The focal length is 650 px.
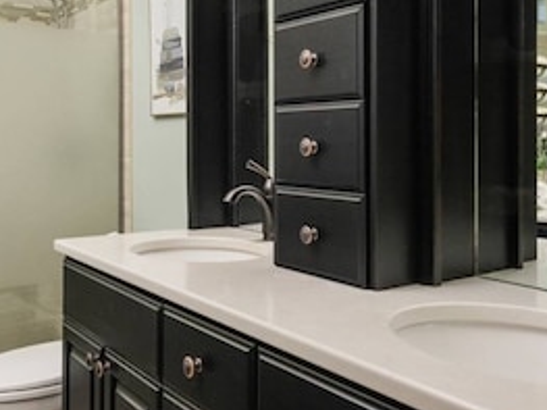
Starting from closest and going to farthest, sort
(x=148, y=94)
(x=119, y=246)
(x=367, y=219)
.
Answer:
(x=367, y=219), (x=119, y=246), (x=148, y=94)

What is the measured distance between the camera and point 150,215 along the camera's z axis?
271cm

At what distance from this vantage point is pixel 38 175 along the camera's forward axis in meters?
2.86

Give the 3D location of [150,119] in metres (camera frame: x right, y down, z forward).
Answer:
(-0.49, -0.35, 2.66)

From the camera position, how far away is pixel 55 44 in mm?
2853

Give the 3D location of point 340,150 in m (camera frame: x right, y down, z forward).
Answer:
(0.13, -0.11, 1.28)

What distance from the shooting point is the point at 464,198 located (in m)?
1.28

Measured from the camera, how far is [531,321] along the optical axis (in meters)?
1.04

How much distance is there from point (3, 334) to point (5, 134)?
0.84 metres

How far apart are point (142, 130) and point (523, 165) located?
5.84 ft

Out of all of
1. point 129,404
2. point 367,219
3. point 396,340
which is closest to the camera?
point 396,340

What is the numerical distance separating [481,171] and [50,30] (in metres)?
2.19

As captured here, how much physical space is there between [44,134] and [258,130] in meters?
1.21

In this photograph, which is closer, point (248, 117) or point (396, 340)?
point (396, 340)

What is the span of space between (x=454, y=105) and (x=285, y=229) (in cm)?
46

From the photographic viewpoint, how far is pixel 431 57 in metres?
1.22

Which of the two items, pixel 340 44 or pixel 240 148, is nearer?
pixel 340 44

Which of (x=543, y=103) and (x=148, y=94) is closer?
(x=543, y=103)

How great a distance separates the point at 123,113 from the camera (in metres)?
2.89

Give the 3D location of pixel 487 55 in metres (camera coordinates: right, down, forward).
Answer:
(0.44, -0.31, 1.28)

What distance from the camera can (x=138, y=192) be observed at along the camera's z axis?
280cm

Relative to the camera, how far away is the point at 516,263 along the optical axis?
1.33m

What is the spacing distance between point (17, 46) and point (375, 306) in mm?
2263
